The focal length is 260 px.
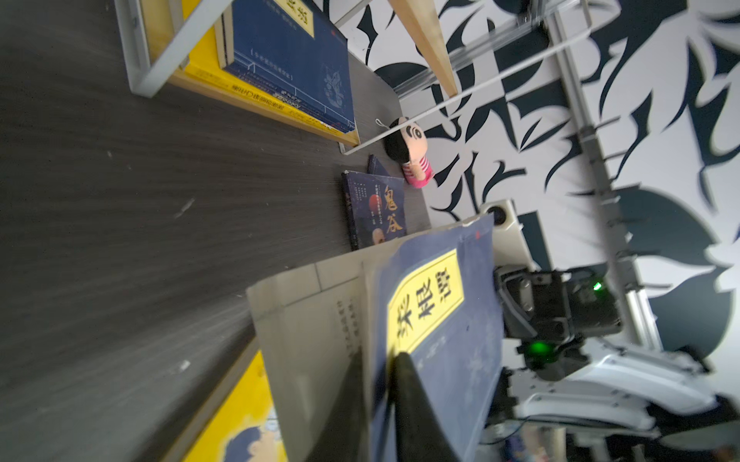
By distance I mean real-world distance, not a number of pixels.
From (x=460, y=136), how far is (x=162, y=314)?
2.677 feet

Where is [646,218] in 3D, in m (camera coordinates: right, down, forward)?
(0.649, -0.006, 0.630)

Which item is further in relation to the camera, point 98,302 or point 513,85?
point 513,85

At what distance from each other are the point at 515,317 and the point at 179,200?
308mm

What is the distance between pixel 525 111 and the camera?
2.414ft

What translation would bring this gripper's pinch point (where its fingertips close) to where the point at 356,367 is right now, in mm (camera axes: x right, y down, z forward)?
(-7, -8, -12)

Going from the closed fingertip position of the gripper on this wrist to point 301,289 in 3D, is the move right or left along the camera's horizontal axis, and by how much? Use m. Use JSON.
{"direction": "left", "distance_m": 0.025}

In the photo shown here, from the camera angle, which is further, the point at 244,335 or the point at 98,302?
the point at 244,335

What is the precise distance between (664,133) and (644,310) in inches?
15.67

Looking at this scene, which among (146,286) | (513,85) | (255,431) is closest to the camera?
(146,286)

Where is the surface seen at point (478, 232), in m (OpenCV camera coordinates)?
(0.071, 0.008, 0.185)

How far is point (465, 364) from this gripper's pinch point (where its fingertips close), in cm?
8.4

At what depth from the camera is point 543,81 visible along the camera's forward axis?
2.333ft

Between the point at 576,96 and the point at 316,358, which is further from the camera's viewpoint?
the point at 576,96

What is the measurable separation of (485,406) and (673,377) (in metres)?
0.37

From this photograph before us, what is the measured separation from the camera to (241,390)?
0.21 metres

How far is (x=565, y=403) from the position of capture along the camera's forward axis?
0.44 m

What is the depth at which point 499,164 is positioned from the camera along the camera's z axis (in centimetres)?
77.4

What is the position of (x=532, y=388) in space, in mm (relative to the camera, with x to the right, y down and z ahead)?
(279, 288, 475)

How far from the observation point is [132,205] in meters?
0.19

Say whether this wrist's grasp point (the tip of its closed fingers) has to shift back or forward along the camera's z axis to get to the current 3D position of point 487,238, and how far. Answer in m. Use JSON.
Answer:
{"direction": "forward", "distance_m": 0.110}

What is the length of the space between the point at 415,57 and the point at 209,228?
2.422ft

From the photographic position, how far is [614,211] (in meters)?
0.64

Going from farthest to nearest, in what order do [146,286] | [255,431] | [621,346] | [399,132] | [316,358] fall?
[399,132] → [621,346] → [255,431] → [146,286] → [316,358]

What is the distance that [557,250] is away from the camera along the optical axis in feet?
2.37

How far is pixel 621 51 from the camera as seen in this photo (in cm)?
63.5

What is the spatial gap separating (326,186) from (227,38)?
20.7 cm
